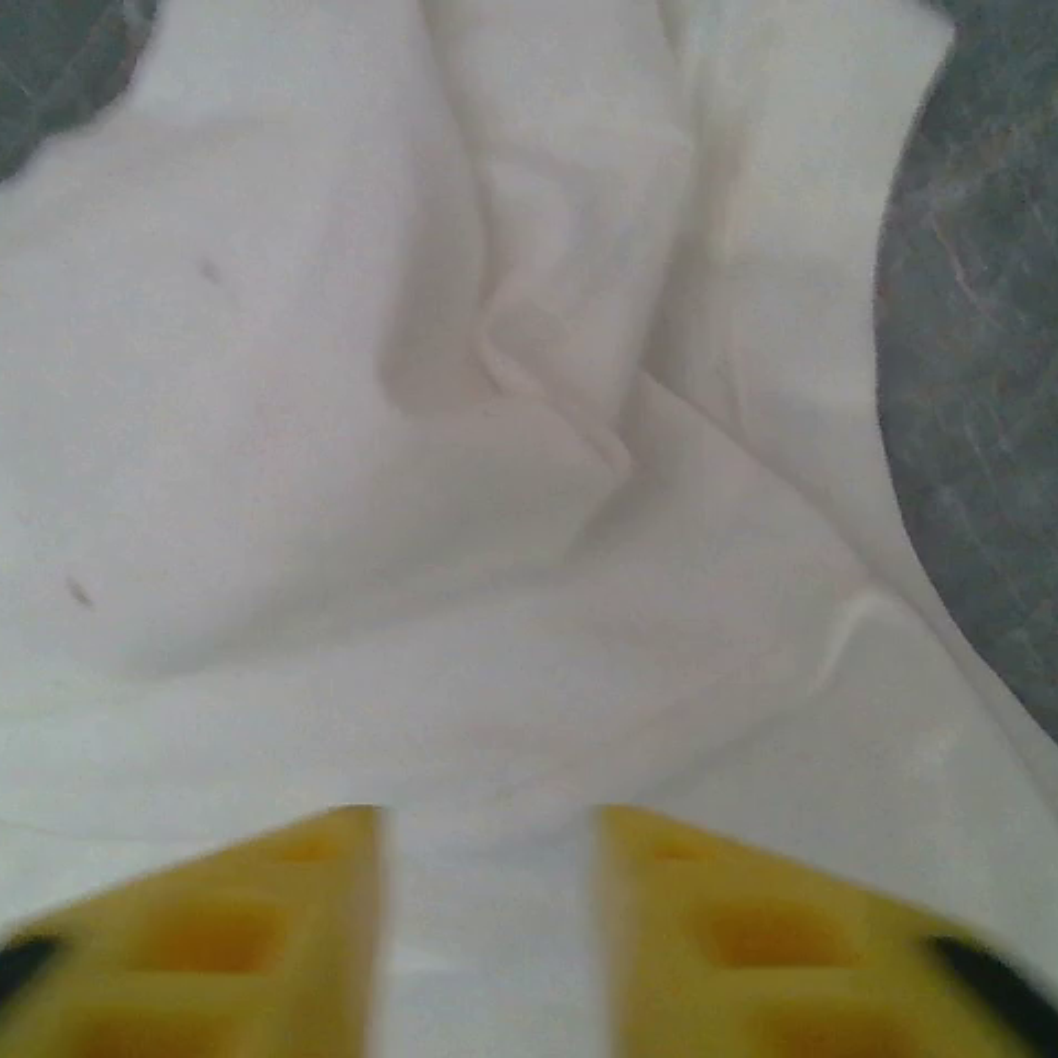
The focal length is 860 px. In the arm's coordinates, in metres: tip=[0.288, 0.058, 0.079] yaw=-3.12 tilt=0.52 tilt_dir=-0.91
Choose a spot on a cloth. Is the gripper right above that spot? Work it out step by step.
Cloth: at (446, 574)
Where the gripper would land: (604, 704)
Offset right in the picture ≈ -0.027 m
Offset up in the picture ≈ 0.024 m
Picture right, in the arm's axes = (cos(yaw), sin(yaw)) = (cos(-3.12), sin(-3.12)) = (-1.000, -0.022)
Picture up, in the arm's axes = (-sin(yaw), cos(yaw)) = (0.022, -1.000)
Move = offset right × picture right + offset up × picture up = -0.027 × (-1.000, -0.022) + 0.024 × (0.022, -1.000) = (0.028, -0.023) m
Target = tip + move = (0.288, 0.058) + (0.028, -0.023) = (0.316, 0.035) m
Distance to move = √(0.028² + (-0.023)²) = 0.036 m
Lined up (within 0.02 m)? 0.036 ≥ 0.02, so no
